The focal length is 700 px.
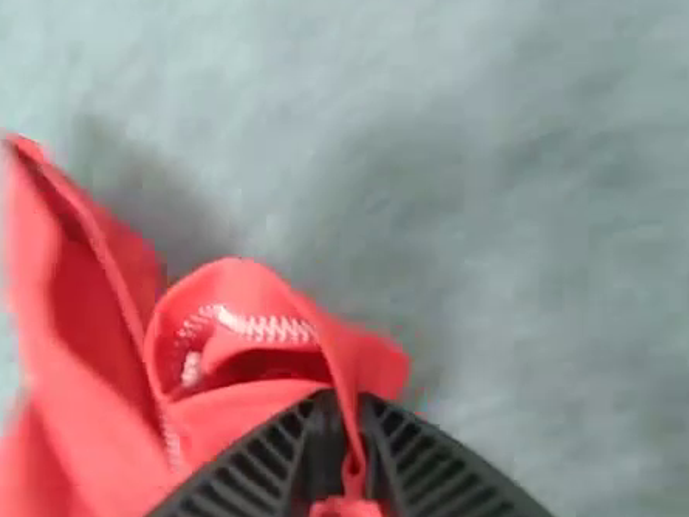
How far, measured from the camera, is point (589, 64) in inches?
10.04

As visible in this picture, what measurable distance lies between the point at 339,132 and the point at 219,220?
0.058 metres

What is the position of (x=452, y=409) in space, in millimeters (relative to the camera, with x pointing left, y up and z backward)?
(-39, -55, -251)

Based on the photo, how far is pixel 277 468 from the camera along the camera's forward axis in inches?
4.32

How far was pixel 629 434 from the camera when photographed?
0.779ft

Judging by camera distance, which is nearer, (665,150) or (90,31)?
(665,150)

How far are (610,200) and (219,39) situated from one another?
16.4 centimetres

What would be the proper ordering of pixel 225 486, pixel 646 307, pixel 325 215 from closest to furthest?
1. pixel 225 486
2. pixel 646 307
3. pixel 325 215

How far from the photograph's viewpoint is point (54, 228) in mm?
234

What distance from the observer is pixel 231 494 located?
0.100 m

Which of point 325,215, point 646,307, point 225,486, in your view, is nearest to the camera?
point 225,486

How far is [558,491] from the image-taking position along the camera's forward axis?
0.240 meters

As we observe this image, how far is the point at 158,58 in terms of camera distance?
29.1 cm

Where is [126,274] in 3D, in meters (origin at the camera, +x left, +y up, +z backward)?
(0.069, -0.005, -0.227)

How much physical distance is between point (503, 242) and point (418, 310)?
0.040 m

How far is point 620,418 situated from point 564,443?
0.021 meters

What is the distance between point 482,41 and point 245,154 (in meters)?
0.100

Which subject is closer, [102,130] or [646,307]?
[646,307]

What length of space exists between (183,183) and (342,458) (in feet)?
0.601

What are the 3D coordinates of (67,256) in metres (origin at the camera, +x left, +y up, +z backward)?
(0.091, 0.001, -0.238)

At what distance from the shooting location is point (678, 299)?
0.785ft

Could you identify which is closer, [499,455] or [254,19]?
[499,455]

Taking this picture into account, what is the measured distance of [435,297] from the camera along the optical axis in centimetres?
25.7
